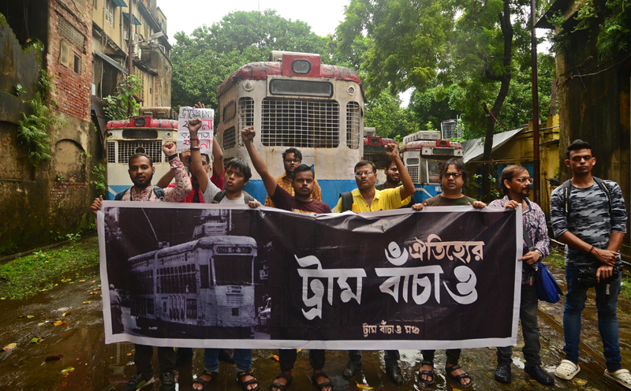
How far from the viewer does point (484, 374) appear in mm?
3480

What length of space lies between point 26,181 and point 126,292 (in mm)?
7888

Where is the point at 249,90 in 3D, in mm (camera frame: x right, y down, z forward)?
(-1038, -1660, 6348)

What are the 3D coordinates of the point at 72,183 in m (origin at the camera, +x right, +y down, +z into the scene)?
(-6.84, -0.34, 11.32)

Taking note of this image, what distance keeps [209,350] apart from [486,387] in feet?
7.42

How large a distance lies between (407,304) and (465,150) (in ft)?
59.4

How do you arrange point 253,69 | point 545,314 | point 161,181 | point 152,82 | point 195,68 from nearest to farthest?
point 161,181, point 545,314, point 253,69, point 152,82, point 195,68

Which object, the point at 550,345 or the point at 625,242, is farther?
the point at 625,242

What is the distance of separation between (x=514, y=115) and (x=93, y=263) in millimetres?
19854

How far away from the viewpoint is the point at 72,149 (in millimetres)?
11398

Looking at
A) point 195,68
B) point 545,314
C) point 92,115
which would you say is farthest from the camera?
point 195,68

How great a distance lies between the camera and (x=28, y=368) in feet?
11.7

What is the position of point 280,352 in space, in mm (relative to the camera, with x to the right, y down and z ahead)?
(-283, 1270, 3250)

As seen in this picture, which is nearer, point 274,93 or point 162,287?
point 162,287

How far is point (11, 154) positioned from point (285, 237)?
855 centimetres

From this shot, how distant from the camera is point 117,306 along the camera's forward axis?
322 centimetres

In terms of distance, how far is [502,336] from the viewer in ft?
10.9

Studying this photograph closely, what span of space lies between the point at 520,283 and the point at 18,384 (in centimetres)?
419

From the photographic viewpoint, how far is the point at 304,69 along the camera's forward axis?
6555 millimetres

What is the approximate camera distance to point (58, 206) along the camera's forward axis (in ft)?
34.6

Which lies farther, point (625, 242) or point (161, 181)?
point (625, 242)

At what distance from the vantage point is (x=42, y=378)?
3.37 m

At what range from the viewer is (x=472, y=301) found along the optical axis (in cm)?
331
